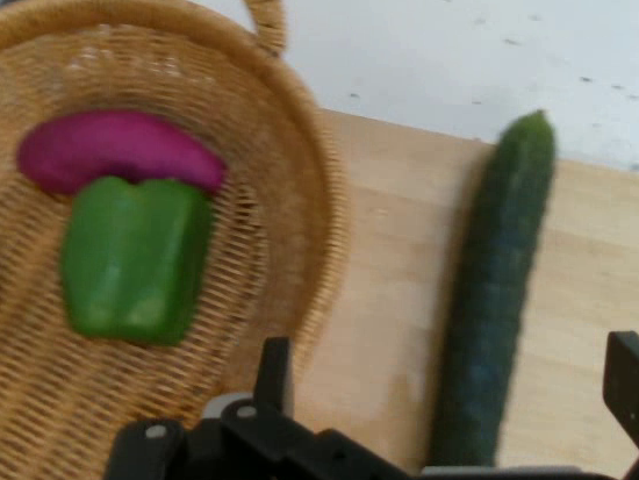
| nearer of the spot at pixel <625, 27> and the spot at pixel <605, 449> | The spot at pixel <605, 449> |
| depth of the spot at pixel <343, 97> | 44.4 centimetres |
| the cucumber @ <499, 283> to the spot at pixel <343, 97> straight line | 15.6 centimetres |
